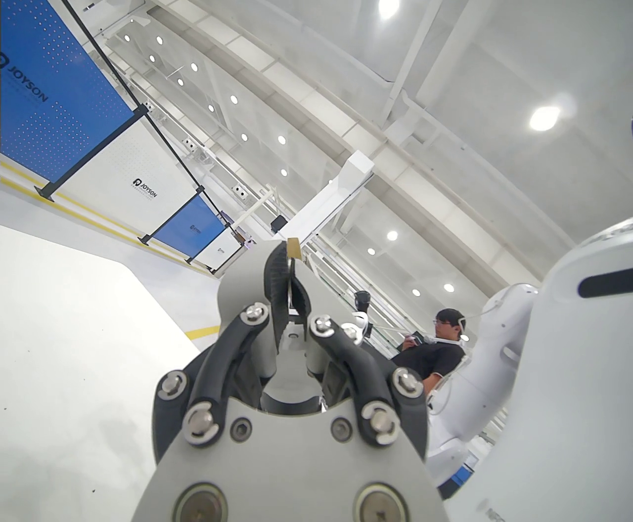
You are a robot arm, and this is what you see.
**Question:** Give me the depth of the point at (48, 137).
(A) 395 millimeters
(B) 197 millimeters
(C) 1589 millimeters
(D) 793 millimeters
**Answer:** (C)

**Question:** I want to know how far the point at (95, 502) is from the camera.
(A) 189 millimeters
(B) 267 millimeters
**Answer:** (A)

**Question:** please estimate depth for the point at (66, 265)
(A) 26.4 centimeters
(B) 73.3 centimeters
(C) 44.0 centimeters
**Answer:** (C)

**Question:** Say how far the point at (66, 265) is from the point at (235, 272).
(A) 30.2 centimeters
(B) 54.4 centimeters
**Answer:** (B)

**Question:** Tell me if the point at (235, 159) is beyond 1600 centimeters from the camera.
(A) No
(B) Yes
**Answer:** (A)

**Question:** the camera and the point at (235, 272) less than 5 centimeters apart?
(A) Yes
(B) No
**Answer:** (B)

